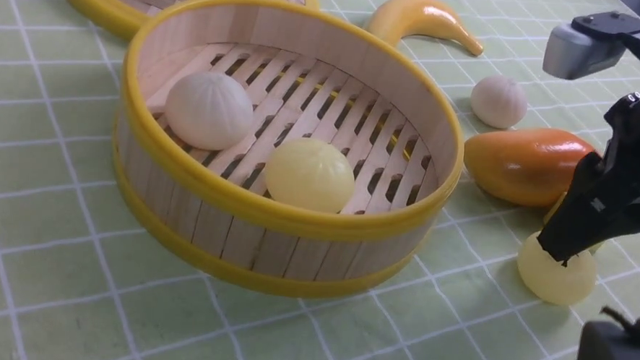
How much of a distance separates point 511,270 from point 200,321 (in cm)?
23.3

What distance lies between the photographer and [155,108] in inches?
16.40

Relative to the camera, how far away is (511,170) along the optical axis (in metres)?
0.484

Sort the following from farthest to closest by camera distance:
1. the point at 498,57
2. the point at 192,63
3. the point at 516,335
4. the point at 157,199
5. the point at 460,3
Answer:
the point at 460,3, the point at 498,57, the point at 192,63, the point at 516,335, the point at 157,199

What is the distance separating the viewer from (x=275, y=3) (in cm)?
49.1

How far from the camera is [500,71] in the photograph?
70.5 centimetres

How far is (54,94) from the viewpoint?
44.7cm

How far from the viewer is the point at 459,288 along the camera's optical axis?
43.5 centimetres

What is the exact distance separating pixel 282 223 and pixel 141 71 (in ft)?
0.468

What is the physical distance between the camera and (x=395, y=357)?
376 millimetres

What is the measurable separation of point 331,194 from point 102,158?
0.485 feet

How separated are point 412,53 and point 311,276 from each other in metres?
0.358

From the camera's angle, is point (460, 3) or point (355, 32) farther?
point (460, 3)

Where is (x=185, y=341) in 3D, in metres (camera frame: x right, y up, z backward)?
(-0.070, -0.084, -0.344)

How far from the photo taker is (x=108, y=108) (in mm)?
453

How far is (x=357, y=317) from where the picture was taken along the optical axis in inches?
15.29

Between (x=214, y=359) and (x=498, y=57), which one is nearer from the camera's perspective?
(x=214, y=359)

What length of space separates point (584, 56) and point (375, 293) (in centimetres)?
18.6

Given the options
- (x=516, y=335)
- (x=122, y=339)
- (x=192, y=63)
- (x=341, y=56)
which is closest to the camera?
(x=122, y=339)

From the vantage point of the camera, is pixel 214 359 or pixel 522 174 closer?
pixel 214 359

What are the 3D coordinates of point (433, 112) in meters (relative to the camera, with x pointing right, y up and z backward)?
(0.083, 0.050, -0.476)

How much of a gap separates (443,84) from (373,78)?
0.155 meters

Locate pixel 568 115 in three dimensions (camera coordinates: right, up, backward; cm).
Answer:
(26.4, 6.9, -68.1)
